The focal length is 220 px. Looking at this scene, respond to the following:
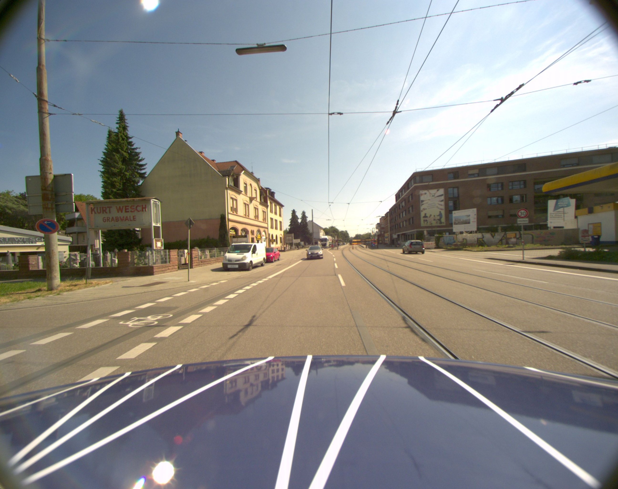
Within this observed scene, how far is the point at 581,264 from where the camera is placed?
37.8 feet

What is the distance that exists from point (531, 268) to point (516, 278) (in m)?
4.77

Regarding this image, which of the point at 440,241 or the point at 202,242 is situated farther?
the point at 440,241

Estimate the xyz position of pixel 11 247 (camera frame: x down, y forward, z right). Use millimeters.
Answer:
(55, 17435, -24030)

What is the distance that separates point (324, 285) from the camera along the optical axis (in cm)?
857

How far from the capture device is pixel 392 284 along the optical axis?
8.38 m

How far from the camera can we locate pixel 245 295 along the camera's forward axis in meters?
7.51

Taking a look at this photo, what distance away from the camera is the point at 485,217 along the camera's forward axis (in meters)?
46.8

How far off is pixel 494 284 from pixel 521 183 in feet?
181

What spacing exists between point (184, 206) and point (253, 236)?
35.7ft

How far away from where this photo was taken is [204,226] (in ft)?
91.1

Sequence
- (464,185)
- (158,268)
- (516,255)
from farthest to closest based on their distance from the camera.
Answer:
(464,185), (516,255), (158,268)

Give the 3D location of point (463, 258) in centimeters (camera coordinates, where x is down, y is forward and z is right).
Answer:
(96, 1826, 1291)

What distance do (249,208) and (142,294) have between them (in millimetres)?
27620

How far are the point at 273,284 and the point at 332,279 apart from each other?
8.93 feet

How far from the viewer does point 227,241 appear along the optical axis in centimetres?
2621

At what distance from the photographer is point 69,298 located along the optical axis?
775 centimetres

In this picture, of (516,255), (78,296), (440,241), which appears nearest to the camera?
(78,296)

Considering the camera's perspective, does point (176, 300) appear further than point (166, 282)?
No

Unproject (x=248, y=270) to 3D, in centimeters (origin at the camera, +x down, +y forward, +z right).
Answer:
(154, 1446, -414)

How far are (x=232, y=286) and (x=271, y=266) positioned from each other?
886 cm

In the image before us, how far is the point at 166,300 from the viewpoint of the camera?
7.04 metres

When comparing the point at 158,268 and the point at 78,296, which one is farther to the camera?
the point at 158,268
